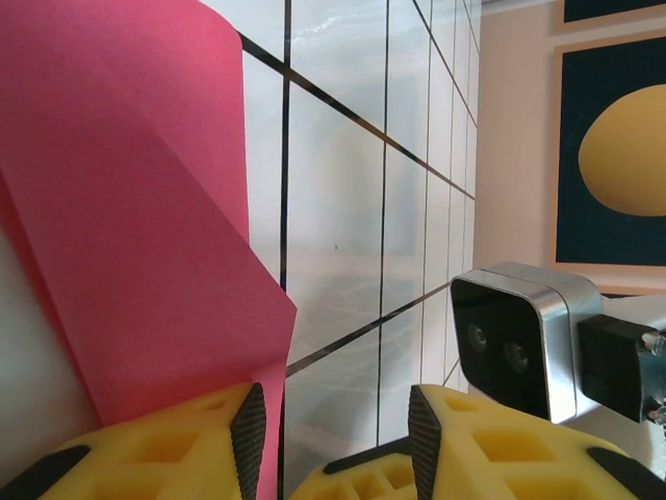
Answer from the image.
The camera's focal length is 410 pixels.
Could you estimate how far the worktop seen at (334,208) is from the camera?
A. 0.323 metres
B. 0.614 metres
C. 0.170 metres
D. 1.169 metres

C. 0.170 metres

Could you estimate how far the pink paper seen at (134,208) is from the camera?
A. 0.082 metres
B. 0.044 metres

A. 0.082 metres

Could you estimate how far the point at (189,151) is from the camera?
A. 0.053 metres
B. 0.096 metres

B. 0.096 metres

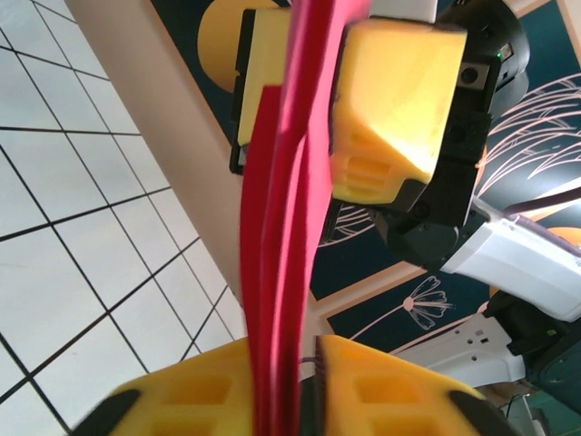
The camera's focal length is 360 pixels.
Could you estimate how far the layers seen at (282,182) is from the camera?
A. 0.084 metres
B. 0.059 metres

B. 0.059 metres

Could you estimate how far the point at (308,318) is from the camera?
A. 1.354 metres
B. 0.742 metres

B. 0.742 metres

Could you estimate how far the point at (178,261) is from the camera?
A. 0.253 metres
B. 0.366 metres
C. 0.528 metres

C. 0.528 metres

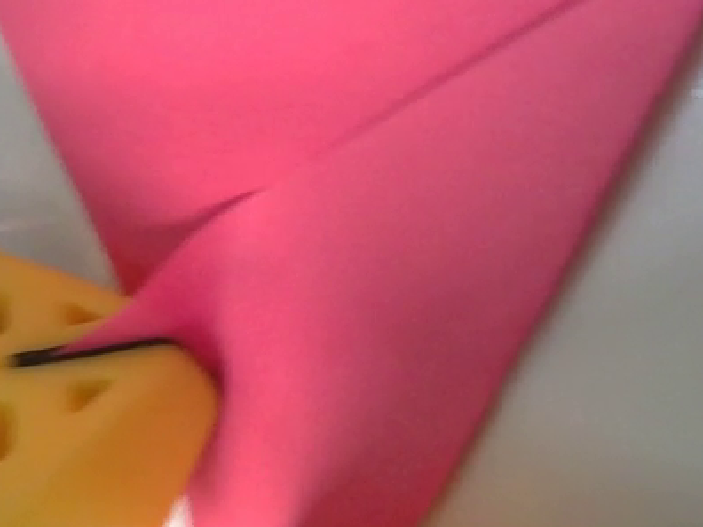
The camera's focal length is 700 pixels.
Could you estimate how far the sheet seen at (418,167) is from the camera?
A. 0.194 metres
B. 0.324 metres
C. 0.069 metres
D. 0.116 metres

C. 0.069 metres

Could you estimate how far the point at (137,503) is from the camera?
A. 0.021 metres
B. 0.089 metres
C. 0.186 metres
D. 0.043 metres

B. 0.089 metres

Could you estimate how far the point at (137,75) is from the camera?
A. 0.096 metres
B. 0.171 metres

A. 0.096 metres

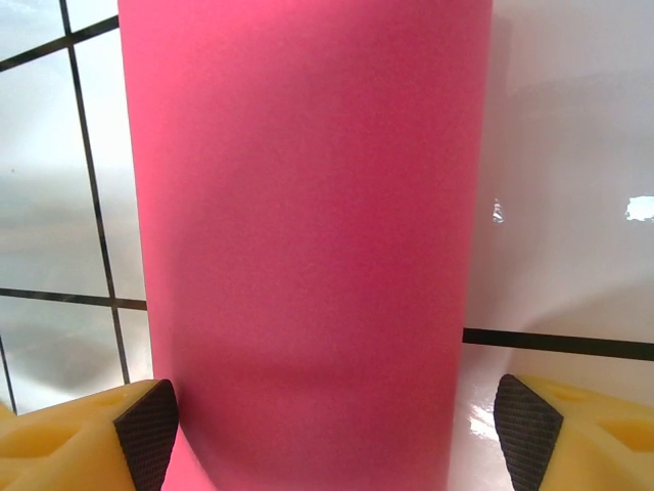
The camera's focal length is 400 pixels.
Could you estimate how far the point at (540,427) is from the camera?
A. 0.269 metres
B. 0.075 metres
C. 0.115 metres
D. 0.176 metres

B. 0.075 metres

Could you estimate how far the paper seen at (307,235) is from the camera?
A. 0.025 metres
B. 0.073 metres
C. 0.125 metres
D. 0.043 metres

B. 0.073 metres

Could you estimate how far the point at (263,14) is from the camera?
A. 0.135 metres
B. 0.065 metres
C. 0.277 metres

B. 0.065 metres

